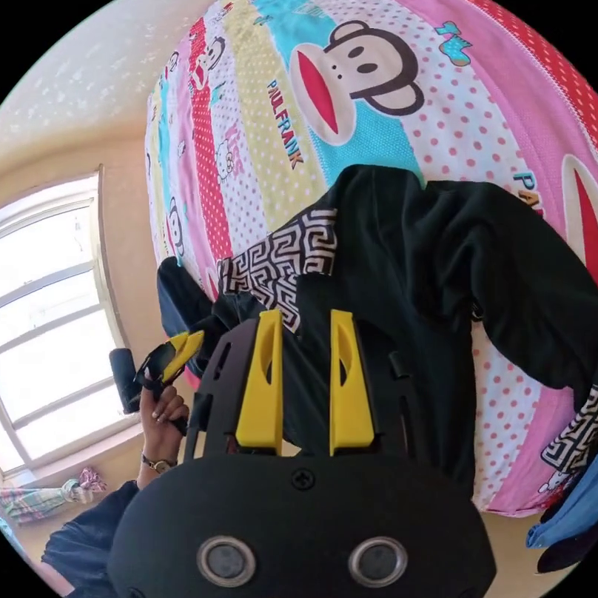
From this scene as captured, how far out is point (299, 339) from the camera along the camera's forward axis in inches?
12.63

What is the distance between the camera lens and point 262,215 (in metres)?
0.329

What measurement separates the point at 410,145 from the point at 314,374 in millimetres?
334

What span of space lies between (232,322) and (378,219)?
35.9 centimetres

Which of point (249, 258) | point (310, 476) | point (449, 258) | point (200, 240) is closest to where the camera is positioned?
point (310, 476)

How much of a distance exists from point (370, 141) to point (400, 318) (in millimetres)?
206

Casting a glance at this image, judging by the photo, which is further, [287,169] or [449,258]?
[287,169]

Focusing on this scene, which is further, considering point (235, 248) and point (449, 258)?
point (235, 248)

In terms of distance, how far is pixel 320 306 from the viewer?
275 millimetres

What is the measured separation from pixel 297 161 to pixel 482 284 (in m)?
0.269

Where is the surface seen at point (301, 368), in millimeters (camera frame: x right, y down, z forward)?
(4, 117, 336)

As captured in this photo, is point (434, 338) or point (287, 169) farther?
point (287, 169)

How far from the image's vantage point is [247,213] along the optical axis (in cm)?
35.2

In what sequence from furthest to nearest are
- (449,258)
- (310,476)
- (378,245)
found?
(378,245)
(449,258)
(310,476)

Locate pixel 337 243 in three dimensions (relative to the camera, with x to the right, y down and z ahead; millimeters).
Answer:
(45, -66, 238)

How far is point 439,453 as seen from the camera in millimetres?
188

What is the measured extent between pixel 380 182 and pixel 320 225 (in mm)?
84

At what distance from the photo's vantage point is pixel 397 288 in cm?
20.6

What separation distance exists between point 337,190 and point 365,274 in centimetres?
10.1

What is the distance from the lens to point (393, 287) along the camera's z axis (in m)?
0.210

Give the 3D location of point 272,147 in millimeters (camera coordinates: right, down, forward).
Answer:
(-41, -237, 277)

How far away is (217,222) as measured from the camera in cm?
42.4

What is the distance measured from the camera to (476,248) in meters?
0.130
